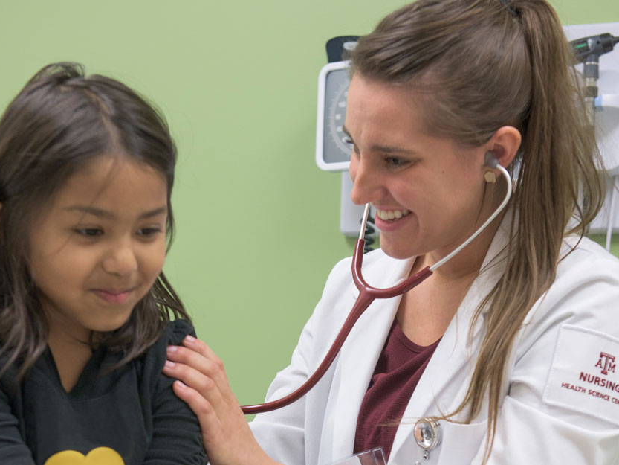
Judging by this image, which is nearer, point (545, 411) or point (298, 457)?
point (545, 411)

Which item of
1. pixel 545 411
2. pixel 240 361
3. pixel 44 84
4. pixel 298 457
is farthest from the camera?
pixel 240 361

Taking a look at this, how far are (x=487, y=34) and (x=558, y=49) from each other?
0.11 meters

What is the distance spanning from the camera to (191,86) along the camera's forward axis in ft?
6.72

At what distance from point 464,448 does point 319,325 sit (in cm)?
40

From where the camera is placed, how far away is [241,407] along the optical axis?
1.19 meters

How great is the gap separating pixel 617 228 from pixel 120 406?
112cm

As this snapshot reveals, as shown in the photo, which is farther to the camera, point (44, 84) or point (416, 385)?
point (416, 385)

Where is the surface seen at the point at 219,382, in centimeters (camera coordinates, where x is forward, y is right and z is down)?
(110, -12, 19)

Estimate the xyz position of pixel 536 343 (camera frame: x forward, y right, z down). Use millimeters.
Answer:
(1191, 314, 153)

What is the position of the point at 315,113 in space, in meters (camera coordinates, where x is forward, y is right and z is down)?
(1.93, 0.01, -0.27)

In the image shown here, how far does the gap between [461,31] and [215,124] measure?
92 centimetres

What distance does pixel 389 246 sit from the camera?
1267 mm

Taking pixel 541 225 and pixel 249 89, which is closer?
pixel 541 225

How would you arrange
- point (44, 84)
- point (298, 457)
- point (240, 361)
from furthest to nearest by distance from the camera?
1. point (240, 361)
2. point (298, 457)
3. point (44, 84)

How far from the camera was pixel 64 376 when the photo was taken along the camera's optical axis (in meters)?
0.98

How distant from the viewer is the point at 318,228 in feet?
6.31

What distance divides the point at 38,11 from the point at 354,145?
125 cm

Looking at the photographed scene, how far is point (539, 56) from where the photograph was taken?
1.24 meters

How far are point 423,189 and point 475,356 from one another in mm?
257

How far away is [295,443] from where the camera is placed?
1481 mm

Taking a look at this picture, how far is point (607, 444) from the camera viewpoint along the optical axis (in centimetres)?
112

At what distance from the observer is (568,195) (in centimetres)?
127
